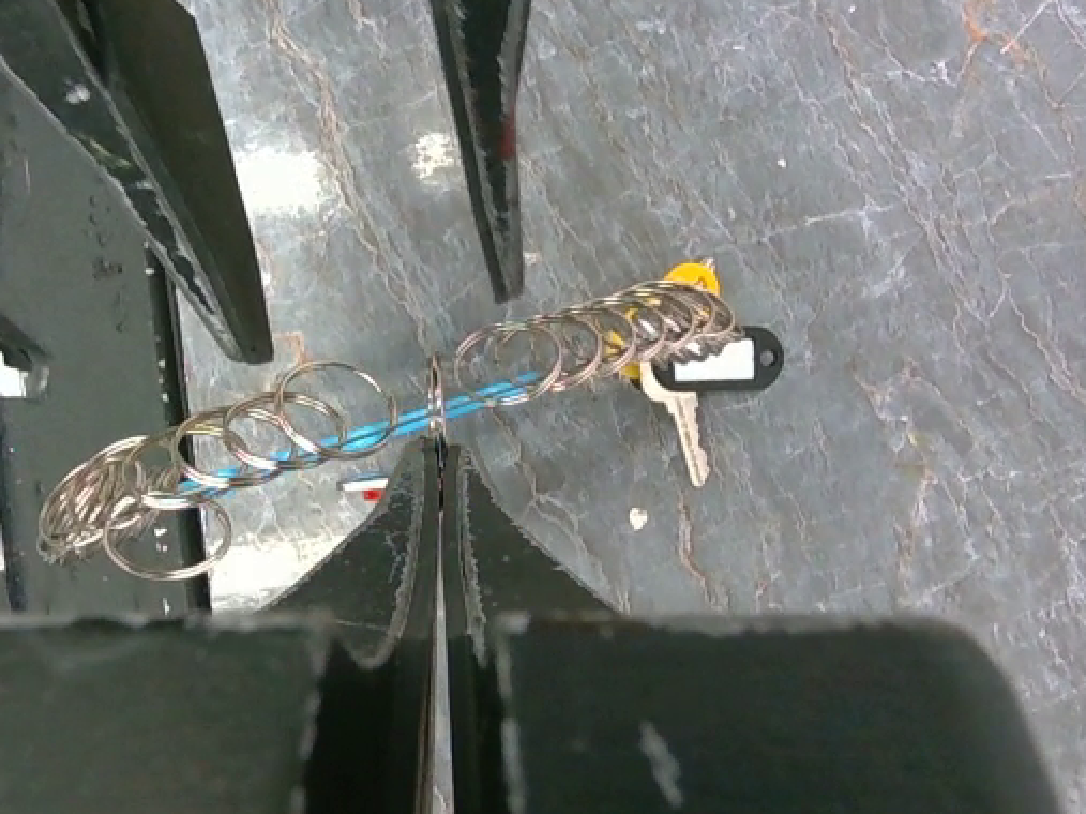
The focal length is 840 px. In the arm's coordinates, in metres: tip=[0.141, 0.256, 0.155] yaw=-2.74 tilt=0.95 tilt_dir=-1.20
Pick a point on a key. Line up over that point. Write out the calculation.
Key: pixel (680, 403)
Where the gripper would land: (434, 446)
Offset right in the image ≈ 0.085 m
Offset up in the image ≈ 0.014 m
Image right, in the arm's axes = (cos(yaw), sin(yaw)) = (cos(-2.74), sin(-2.74)) = (-0.920, -0.391)
Image up, in the arm's axes = (-sin(yaw), cos(yaw)) = (0.391, -0.920)
Move = offset right × image right + offset up × image up = 0.085 × (-0.920, -0.391) + 0.014 × (0.391, -0.920) = (-0.073, -0.046) m
Target = tip + move = (0.141, 0.256) + (-0.073, -0.046) = (0.068, 0.210) m
Length of the move = √((-0.073)² + (-0.046)²) = 0.086 m
Lined up already (within 0.02 m)? 0.086 ≥ 0.02, so no
